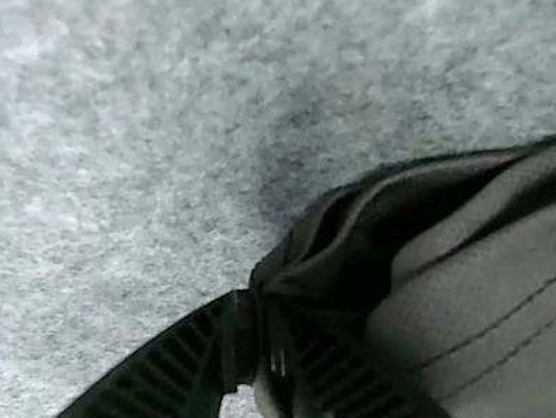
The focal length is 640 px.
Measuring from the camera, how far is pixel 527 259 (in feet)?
0.380

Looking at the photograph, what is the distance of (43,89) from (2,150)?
0.016m

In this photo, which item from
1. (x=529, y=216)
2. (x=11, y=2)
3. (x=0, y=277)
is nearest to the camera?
(x=11, y=2)

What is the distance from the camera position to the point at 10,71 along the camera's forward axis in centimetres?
9.9

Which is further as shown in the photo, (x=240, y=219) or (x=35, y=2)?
(x=240, y=219)

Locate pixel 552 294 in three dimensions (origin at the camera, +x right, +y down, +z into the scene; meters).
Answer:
(0.051, 0.016, 0.120)

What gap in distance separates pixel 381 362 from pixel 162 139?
0.052 m

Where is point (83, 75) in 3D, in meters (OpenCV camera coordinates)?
(-0.030, -0.021, 0.101)

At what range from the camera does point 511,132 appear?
11.3cm

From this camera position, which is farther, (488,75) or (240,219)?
(240,219)

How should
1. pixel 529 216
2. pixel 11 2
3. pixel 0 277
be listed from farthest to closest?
pixel 0 277
pixel 529 216
pixel 11 2

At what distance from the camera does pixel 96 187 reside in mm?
118

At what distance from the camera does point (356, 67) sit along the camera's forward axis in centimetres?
10.2

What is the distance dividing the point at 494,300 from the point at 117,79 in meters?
0.077

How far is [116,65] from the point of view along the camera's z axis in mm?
99

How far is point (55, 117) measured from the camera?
0.106 meters

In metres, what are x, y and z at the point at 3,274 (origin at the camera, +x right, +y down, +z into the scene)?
(-0.058, 0.014, 0.136)

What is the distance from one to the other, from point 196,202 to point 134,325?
0.046m

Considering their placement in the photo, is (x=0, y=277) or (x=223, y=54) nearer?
(x=223, y=54)

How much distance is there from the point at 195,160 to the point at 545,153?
6.1cm

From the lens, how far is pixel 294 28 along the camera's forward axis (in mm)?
96

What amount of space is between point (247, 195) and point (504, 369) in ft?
0.202

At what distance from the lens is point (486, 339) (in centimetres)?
12.3
